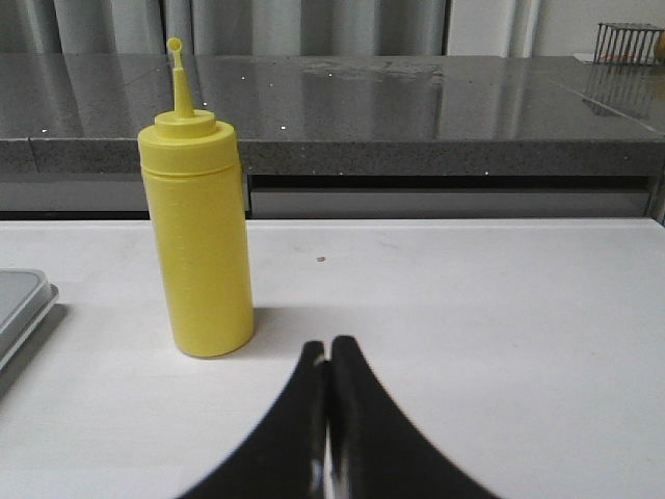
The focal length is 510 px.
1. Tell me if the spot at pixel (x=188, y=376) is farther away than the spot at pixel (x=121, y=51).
no
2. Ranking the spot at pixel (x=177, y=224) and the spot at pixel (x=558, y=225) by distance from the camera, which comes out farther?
the spot at pixel (x=558, y=225)
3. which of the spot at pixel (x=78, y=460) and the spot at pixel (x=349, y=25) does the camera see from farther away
the spot at pixel (x=349, y=25)
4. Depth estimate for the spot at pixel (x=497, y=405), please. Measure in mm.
339 mm
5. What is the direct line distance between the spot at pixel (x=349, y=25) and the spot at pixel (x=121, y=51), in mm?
494 mm
